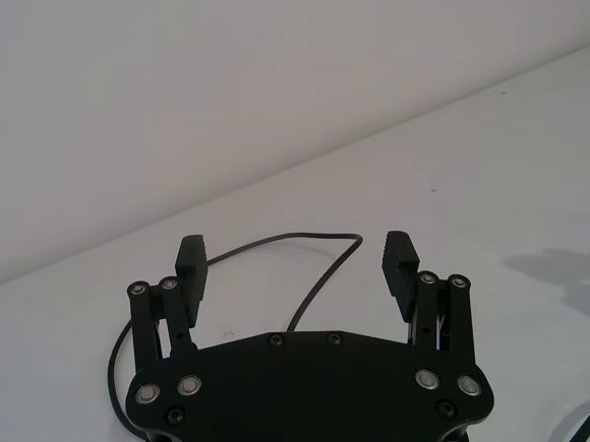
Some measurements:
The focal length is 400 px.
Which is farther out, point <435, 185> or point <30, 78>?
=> Point <435, 185>
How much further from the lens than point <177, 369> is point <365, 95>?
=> 49.3 cm
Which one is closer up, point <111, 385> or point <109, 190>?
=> Point <111, 385>
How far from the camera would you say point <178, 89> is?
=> 46.5 cm
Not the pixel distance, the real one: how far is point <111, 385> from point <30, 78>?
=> 31.0 cm
